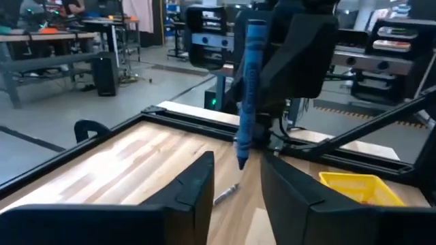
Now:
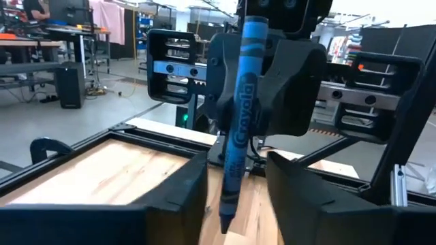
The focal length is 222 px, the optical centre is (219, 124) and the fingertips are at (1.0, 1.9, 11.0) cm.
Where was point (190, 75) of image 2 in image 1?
[222, 45]
